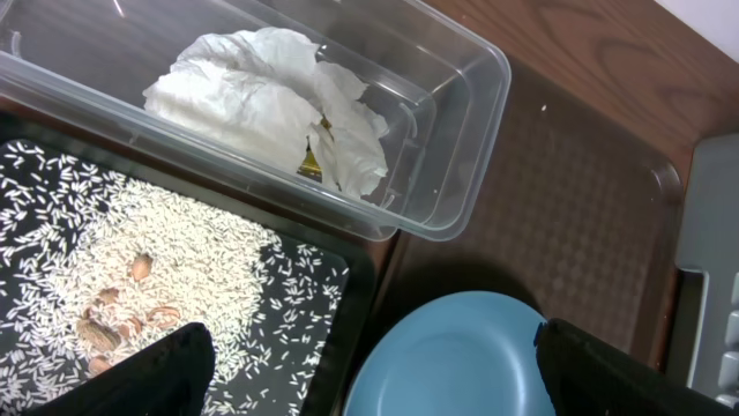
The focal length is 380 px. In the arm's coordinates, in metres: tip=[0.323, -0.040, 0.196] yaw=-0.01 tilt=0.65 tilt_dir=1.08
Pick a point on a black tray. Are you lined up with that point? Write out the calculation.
Black tray: at (327, 387)
Where the gripper would land, going straight down: (283, 279)
Error right in the picture ~ 0.036 m
Error up in the picture ~ -0.083 m
Picture right, in the arm's axes = (cos(yaw), sin(yaw)) = (cos(-0.01), sin(-0.01)) = (1.000, -0.010)
Picture up, in the arm's axes = (-sin(yaw), cos(yaw)) = (0.010, 1.000)
Move = error right * picture right + error up * picture up = 0.036 * (1.000, -0.010) + (-0.083) * (0.010, 1.000) = (0.035, -0.083) m
Goal = tip + move = (0.323, -0.040) + (0.035, -0.083) = (0.358, -0.123) m
Length of the move = sqrt(0.035**2 + (-0.083)**2) = 0.090 m
Lined up (within 0.02 m)? 0.090 >= 0.02, so no
